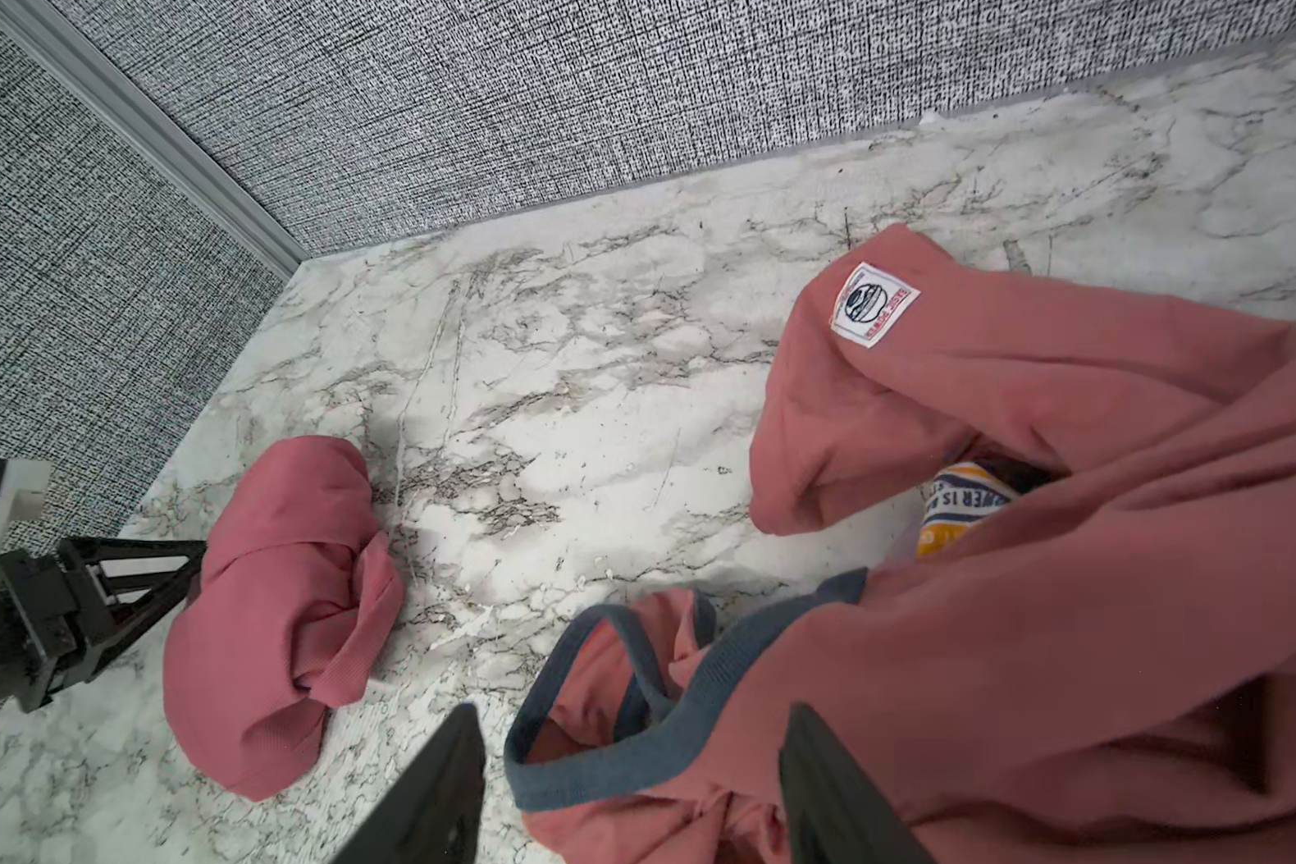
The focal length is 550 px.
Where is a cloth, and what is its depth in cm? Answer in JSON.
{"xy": [277, 637], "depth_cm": 31.5}
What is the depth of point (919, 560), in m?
0.19
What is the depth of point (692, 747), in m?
0.17
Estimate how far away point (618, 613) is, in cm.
27.4
